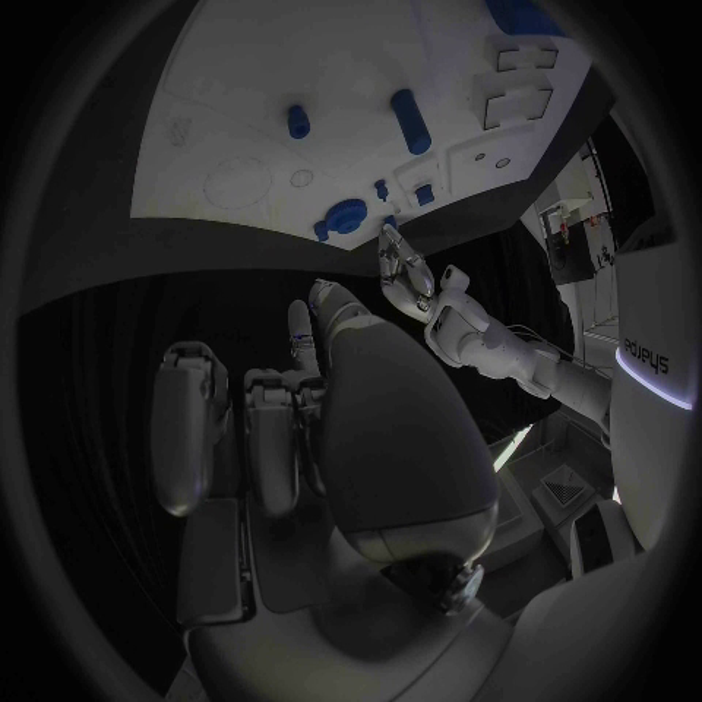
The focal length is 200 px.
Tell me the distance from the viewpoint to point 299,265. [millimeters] 430 mm.
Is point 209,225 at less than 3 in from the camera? No.
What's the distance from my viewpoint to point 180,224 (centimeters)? 14.7 cm.
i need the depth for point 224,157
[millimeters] 105 mm.
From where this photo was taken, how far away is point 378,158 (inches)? 6.6 in.
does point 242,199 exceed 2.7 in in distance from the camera Yes.
